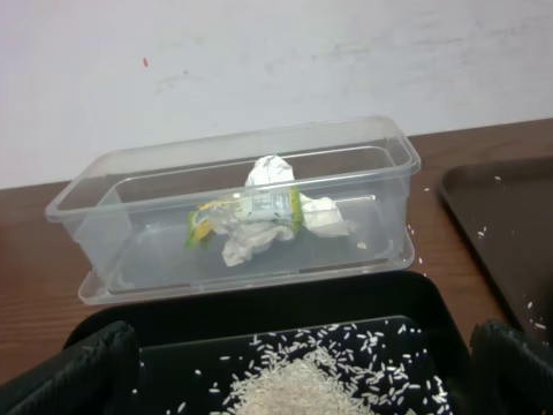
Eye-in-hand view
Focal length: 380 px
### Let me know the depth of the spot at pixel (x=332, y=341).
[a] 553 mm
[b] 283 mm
b

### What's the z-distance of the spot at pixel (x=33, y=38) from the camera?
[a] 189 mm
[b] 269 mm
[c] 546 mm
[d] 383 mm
c

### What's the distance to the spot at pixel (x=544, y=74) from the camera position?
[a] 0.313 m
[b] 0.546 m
b

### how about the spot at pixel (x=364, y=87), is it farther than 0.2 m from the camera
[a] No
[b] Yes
b

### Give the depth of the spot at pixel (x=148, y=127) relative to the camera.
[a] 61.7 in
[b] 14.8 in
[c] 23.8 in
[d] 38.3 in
c

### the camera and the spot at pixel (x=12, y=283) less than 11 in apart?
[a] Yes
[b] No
b

